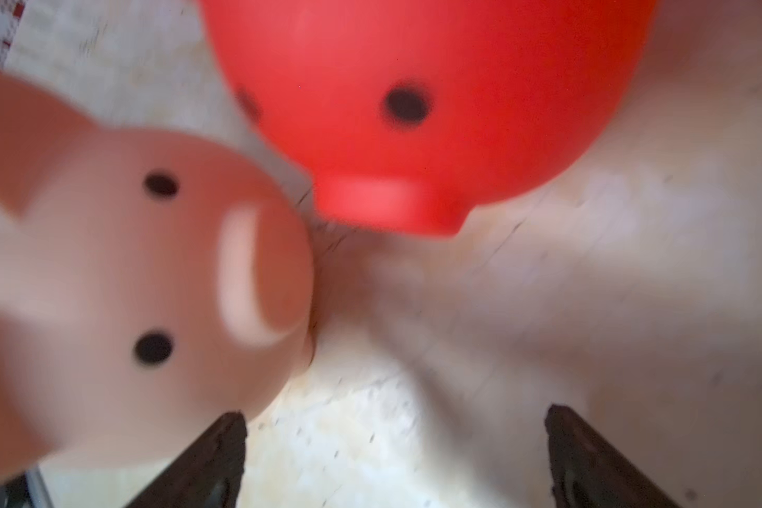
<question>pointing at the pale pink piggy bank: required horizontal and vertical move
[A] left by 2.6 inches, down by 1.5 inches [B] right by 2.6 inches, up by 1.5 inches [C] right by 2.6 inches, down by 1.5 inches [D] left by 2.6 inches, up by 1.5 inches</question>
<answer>D</answer>
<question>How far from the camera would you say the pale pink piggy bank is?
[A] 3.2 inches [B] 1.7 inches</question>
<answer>A</answer>
